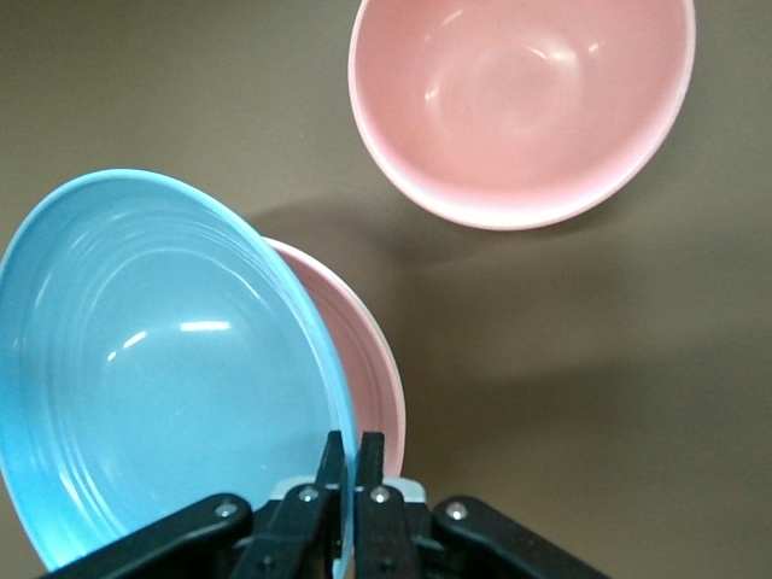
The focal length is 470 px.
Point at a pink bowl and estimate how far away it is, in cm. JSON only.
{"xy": [508, 113], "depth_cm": 23.5}
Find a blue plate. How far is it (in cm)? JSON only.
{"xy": [173, 374], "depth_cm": 15.8}
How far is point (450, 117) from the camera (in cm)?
23.8
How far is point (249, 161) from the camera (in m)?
0.276
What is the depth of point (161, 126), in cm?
28.6
